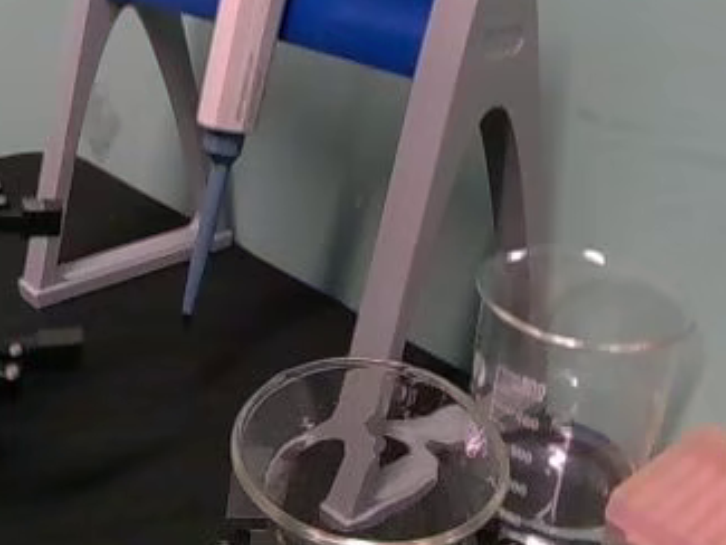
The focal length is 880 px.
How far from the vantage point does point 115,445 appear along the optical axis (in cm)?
45.8

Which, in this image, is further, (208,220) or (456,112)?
(208,220)

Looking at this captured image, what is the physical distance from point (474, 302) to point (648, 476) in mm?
172

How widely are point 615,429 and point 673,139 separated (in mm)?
138

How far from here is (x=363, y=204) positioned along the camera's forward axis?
580mm

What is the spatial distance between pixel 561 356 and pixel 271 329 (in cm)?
25.6

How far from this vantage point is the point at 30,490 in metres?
0.42

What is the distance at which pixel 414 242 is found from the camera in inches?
14.58

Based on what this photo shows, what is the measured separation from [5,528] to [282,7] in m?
0.27

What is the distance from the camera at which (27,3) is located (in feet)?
2.76

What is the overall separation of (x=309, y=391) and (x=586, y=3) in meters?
0.32

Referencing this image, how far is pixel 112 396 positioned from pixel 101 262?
15.0 centimetres

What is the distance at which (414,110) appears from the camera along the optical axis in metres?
0.36

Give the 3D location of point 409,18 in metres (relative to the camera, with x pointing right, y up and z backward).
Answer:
(0.020, 0.109, -0.371)

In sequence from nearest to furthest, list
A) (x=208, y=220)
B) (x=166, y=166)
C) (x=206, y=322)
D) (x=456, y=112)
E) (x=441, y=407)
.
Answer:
1. (x=441, y=407)
2. (x=456, y=112)
3. (x=208, y=220)
4. (x=206, y=322)
5. (x=166, y=166)

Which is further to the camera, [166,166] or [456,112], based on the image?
[166,166]

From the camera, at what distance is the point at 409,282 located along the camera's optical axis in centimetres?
37.8

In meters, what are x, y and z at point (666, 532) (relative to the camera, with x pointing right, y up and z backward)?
(0.121, -0.103, -0.364)

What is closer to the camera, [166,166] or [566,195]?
[566,195]

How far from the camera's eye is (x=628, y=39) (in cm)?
41.4

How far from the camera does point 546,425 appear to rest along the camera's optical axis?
1.254 ft

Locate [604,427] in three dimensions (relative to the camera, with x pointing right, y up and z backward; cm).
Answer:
(10.1, -6.5, -38.1)

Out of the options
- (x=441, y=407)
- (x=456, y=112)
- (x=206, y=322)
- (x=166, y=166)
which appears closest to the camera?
(x=441, y=407)
